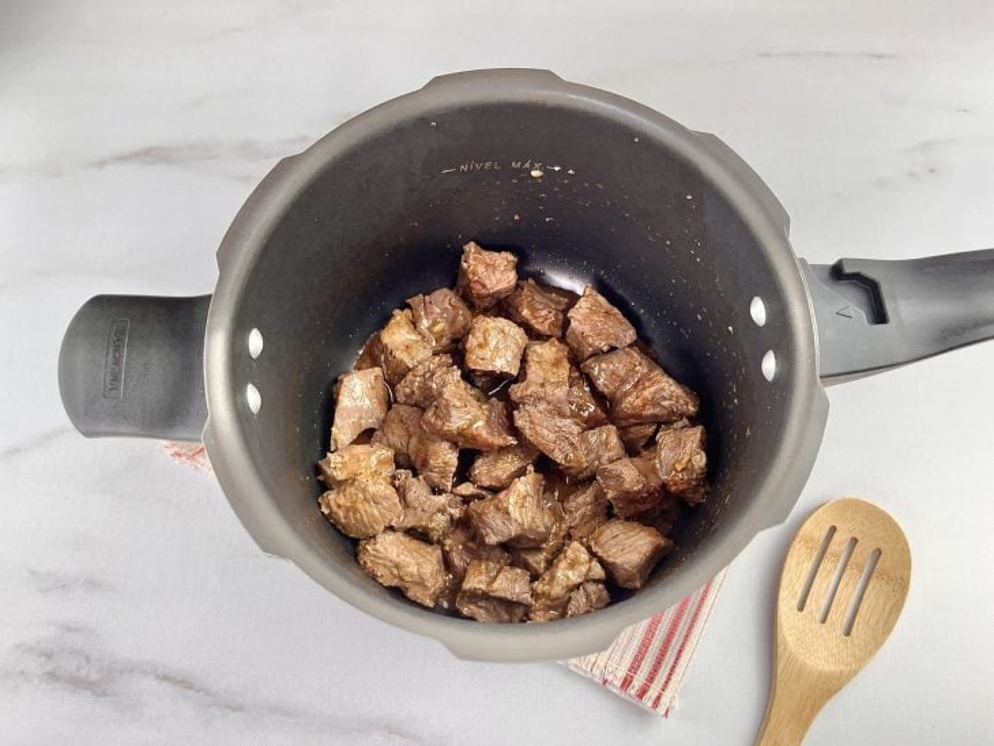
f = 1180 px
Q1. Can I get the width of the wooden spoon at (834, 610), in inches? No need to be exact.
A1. 2 in.

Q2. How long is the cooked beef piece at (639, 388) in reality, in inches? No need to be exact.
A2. 2 in.

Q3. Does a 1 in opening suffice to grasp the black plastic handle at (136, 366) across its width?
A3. No.

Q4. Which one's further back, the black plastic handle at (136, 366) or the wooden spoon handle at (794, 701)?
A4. The wooden spoon handle.

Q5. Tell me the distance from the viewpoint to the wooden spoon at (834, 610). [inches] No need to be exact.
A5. 21 in.

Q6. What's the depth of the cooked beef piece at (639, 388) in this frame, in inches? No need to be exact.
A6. 21 in.

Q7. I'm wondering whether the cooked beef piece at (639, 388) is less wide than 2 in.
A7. Yes.

